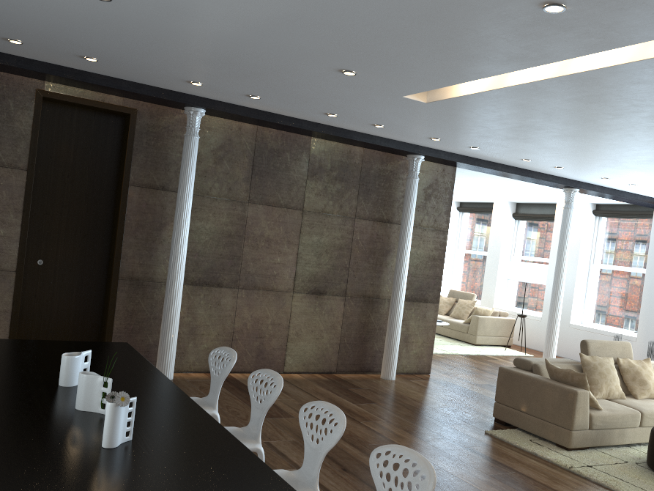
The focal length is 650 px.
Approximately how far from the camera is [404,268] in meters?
8.33

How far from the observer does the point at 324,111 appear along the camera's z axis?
6.75m

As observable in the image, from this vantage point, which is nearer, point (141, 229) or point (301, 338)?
point (141, 229)

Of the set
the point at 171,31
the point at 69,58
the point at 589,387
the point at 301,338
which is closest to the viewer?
the point at 171,31

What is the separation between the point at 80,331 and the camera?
22.7ft

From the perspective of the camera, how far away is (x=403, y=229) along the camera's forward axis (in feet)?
27.3

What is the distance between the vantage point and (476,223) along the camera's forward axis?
1544cm

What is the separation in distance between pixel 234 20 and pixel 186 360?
427 centimetres

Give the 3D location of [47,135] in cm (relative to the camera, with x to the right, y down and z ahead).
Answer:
(-287, -113, 664)

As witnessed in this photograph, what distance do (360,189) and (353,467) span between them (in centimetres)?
415

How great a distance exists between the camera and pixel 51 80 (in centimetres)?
627

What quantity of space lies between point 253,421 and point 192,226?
12.0ft

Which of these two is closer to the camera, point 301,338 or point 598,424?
point 598,424

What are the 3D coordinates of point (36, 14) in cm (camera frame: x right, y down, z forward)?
(-202, -161, 453)

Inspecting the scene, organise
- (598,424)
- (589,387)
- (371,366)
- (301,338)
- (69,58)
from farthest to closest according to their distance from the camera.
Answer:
(371,366)
(301,338)
(589,387)
(598,424)
(69,58)

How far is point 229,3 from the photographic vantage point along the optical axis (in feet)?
12.6

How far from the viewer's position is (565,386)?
612cm

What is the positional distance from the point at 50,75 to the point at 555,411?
5.69 meters

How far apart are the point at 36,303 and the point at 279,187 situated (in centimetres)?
294

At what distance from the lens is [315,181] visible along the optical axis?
7.94 meters

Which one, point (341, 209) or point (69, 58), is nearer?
point (69, 58)

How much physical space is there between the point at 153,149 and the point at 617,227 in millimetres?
8967

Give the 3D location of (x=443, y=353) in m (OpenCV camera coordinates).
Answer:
(1.98, 1.84, 11.03)
